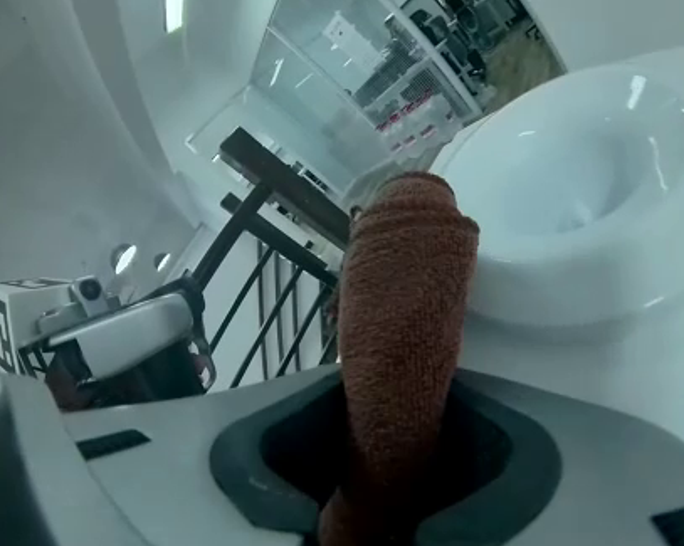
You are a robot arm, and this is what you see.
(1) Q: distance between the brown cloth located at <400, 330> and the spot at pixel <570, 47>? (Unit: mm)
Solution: 2373
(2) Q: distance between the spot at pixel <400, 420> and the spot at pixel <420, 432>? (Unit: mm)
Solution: 9
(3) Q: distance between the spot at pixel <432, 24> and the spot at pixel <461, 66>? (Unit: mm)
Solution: 644
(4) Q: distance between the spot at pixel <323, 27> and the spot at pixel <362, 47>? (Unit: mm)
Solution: 534
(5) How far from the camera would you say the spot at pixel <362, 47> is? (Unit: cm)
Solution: 195.5
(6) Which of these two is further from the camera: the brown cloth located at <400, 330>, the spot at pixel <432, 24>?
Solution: spot at pixel <432, 24>
